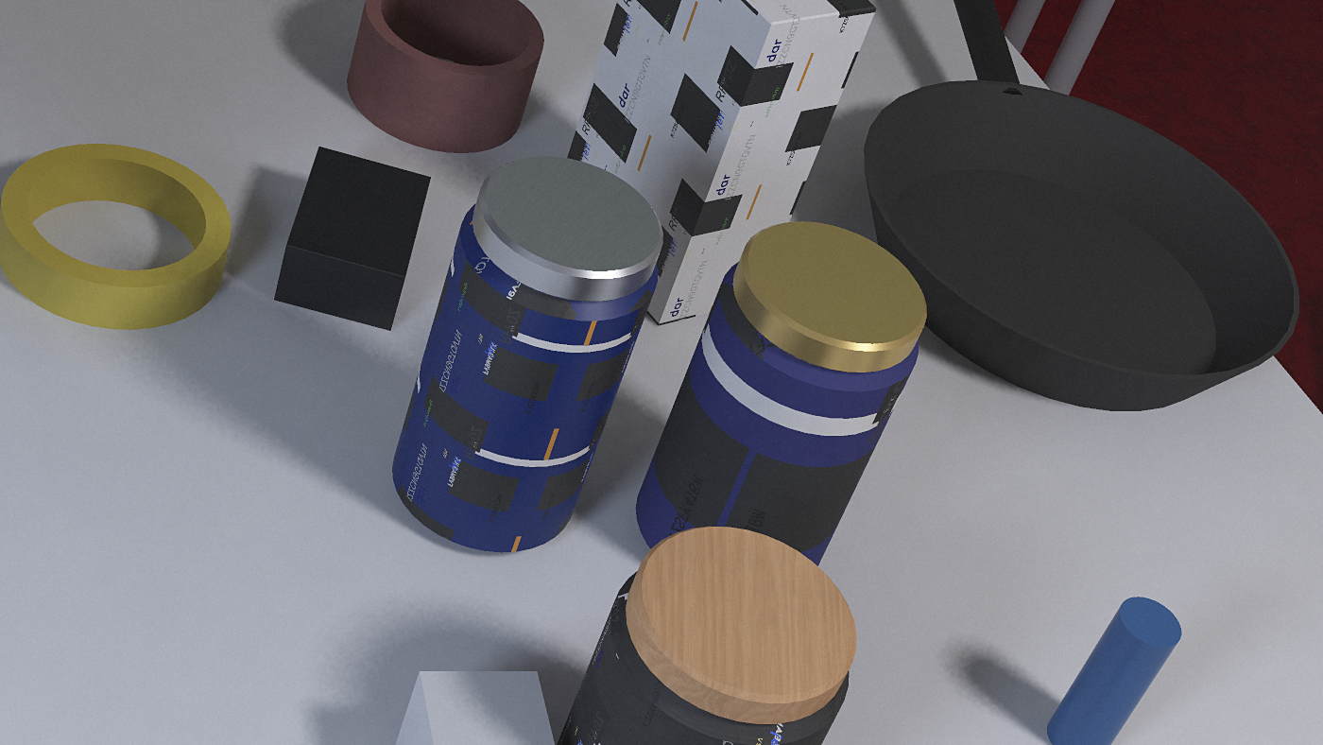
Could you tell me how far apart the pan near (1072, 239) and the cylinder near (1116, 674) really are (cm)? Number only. 37.6
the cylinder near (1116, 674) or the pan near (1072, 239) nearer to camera cylinder
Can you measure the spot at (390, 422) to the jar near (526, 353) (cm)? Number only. 13.8
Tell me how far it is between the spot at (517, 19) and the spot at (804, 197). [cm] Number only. 17.7
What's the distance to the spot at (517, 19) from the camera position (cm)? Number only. 113.0
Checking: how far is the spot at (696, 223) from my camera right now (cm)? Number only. 100.8
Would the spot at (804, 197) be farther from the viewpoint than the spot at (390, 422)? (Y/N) Y
